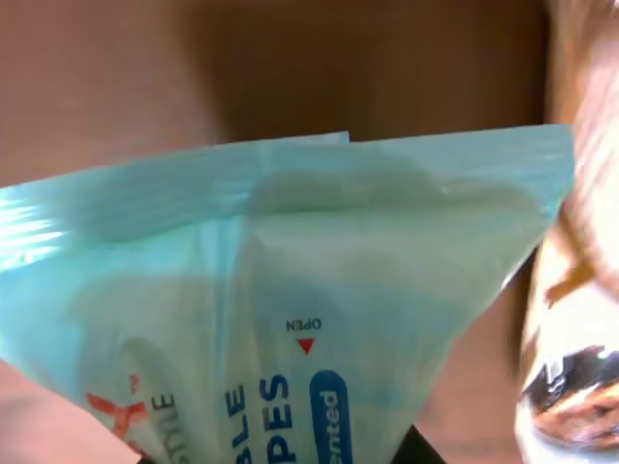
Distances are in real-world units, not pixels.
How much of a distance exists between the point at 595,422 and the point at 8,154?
0.576ft

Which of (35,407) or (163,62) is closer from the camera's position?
(163,62)

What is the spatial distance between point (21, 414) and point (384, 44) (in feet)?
0.512

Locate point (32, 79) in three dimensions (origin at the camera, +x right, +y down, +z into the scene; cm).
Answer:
(-6.9, -3.8, 10.0)

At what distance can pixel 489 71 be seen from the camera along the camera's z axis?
0.105 meters

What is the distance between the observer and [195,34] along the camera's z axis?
9.9cm

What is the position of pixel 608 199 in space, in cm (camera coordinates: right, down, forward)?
(7.1, -0.8, 10.2)

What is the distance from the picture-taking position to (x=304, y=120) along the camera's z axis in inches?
4.18

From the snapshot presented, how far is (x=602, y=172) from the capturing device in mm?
100

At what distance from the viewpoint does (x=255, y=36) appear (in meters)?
0.100

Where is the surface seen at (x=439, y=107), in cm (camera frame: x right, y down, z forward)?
(3.3, -3.1, 10.7)

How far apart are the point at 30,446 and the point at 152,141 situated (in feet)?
0.371

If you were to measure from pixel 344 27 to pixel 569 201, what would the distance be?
6.9cm

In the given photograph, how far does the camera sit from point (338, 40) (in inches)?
3.97

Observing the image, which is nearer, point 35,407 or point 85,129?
point 85,129

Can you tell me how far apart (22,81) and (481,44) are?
11.3cm

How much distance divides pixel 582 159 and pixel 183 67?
9.8 cm

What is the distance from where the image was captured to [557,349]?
4.49 inches

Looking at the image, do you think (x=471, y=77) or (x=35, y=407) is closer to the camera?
(x=471, y=77)

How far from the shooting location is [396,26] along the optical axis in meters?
0.100

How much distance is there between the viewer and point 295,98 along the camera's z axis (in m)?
0.105
